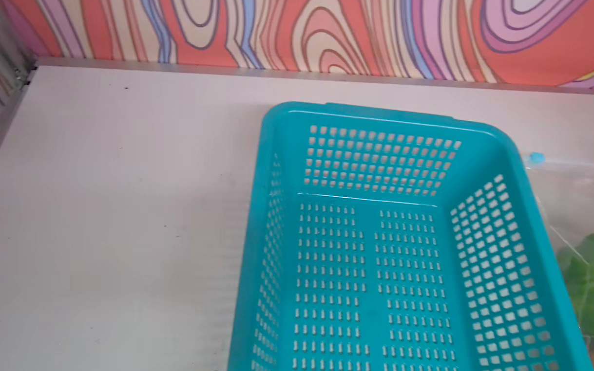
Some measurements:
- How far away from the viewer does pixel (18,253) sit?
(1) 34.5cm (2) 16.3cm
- 1
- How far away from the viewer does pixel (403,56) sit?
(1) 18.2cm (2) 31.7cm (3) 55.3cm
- 3
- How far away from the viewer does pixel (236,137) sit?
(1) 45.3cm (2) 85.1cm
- 1
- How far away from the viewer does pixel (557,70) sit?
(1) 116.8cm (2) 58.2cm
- 2
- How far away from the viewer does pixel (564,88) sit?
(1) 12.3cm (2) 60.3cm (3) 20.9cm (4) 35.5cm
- 2
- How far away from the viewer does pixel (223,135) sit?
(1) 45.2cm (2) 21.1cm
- 1
